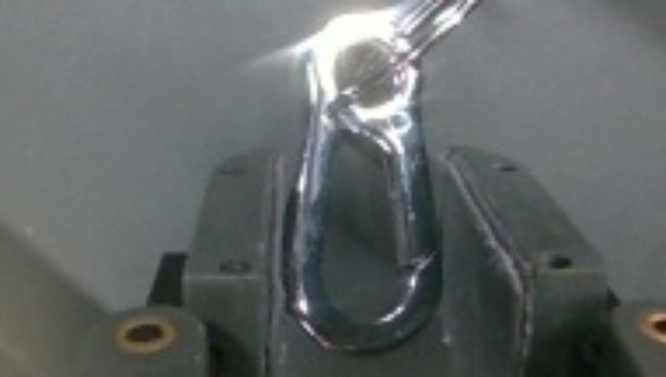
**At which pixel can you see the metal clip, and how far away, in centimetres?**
(371,169), 10.2 centimetres

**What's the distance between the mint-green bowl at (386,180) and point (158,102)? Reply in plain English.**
I don't see a mint-green bowl.

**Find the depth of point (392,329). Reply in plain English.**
The depth is 10.7 centimetres.

